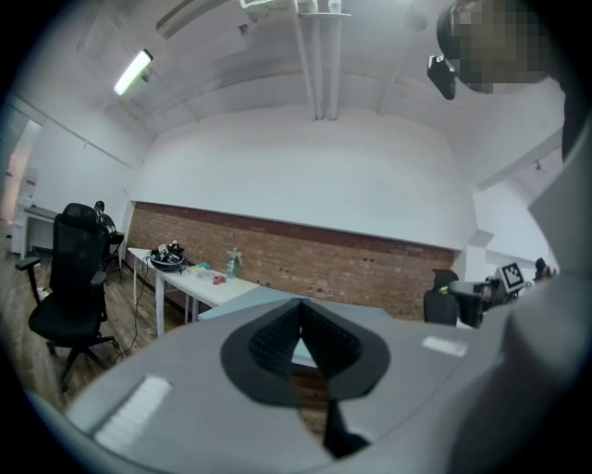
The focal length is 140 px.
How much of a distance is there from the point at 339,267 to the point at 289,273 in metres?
0.464

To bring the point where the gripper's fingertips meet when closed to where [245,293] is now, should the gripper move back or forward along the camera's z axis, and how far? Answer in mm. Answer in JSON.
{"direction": "forward", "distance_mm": 897}

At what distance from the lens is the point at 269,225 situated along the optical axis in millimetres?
1402

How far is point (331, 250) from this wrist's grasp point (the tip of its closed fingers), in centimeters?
122.2

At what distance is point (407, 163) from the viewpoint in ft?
3.861

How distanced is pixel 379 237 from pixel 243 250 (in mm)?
1369

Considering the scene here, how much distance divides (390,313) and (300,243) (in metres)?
1.136

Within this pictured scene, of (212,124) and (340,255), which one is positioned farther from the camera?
(212,124)

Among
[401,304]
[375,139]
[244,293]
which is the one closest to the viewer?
[244,293]

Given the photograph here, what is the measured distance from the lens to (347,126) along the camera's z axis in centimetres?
133.0

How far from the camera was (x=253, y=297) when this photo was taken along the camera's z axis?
0.980 metres

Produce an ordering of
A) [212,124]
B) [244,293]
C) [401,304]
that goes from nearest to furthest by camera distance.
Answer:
[244,293] → [401,304] → [212,124]

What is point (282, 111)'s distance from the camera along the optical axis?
1.485 m

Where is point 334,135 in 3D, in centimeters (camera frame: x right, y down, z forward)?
(39.9, -108.9, 132.8)

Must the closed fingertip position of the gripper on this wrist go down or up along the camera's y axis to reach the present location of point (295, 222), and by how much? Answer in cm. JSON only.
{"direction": "up", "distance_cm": 16.2}

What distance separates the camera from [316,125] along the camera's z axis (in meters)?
1.379

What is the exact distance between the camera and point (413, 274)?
3.752 ft

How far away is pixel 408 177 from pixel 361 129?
29.80 inches

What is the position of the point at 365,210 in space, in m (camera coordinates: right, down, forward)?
(0.603, -0.215, 1.167)

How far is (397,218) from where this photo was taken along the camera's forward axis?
1.118 meters

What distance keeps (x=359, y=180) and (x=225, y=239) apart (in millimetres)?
1506

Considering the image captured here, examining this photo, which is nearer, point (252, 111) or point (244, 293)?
point (244, 293)

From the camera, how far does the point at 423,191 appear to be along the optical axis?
3.655 feet

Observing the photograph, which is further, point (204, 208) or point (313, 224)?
point (204, 208)

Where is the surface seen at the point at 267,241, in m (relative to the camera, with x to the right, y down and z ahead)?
(-0.301, 0.063, 1.381)

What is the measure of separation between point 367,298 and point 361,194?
96.9 cm

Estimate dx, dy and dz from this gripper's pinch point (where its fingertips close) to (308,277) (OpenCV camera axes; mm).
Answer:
(91, 344, 1167)
